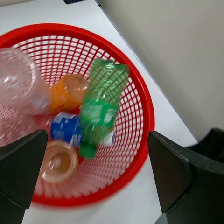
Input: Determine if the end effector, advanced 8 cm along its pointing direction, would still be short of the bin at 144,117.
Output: yes
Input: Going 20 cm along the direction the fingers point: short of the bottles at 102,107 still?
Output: no
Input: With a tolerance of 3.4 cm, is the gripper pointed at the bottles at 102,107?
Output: no
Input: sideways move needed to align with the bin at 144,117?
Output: right by 7.4 cm
